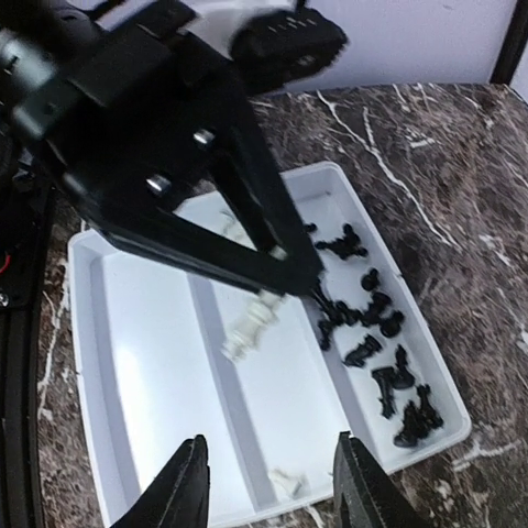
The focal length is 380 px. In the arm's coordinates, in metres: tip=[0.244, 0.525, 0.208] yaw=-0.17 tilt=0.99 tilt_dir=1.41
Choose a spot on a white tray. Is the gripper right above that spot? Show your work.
White tray: pixel (160, 385)
Where the gripper would land: (274, 465)
Error right in the picture ≈ -0.093 m
Error up in the picture ≈ 0.061 m
Picture right, in the arm's axes = (cos(yaw), sin(yaw)) = (cos(-0.17), sin(-0.17)) = (0.986, -0.169)
Picture up, in the arm's axes = (-sin(yaw), cos(yaw)) = (0.169, 0.986)
Move = error right × picture right + error up × picture up = -0.093 × (0.986, -0.169) + 0.061 × (0.169, 0.986) = (-0.081, 0.076) m
Target = tip + move = (0.244, 0.525) + (-0.081, 0.076) = (0.163, 0.601) m
Length of the move = √((-0.081)² + 0.076²) = 0.111 m
Lined up (within 0.02 m)? 0.111 ≥ 0.02, so no
